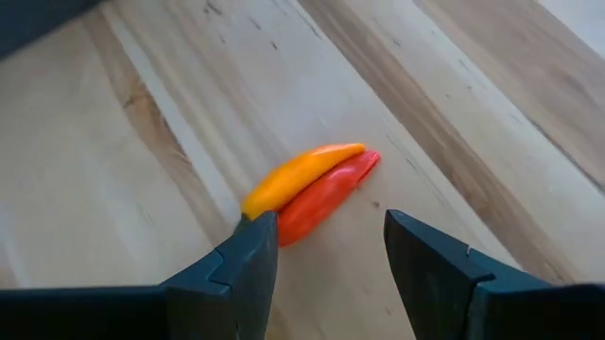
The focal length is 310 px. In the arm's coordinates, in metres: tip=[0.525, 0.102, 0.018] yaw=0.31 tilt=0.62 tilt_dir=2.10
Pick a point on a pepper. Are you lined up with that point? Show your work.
Pepper: pixel (324, 195)
Going straight down, the gripper lands at: (341, 226)
Gap right in the picture ≈ -0.006 m
Gap up in the picture ≈ 0.012 m
Picture right, in the arm's axes = (cos(yaw), sin(yaw)) = (cos(0.31), sin(0.31)) = (0.952, 0.305)
Picture up, in the arm's axes = (-sin(yaw), cos(yaw)) = (-0.305, 0.952)
Move = gap right × picture right + gap up × picture up = -0.006 × (0.952, 0.305) + 0.012 × (-0.305, 0.952) = (-0.009, 0.010) m
Target = tip + move = (0.525, 0.102) + (-0.009, 0.010) = (0.516, 0.112) m
Length of the move = √((-0.009)² + 0.010²) = 0.013 m
Lined up (within 0.02 m)? 0.013 < 0.02, so yes
